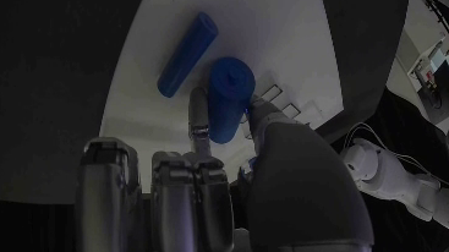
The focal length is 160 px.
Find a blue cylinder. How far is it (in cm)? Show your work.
Location: (187, 54)
Endpoints: (159, 91), (210, 20)
Size in the image = sqrt((210 - 159)^2 + (91 - 20)^2) = 87 px
Physical size: about 5.0 cm
Distance from the camera = focal length * physical size / size in the image = 160 * 5.0 / 87 = 9.2 cm
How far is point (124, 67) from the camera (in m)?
0.091
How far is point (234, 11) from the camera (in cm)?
9.0
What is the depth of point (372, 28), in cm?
13.9
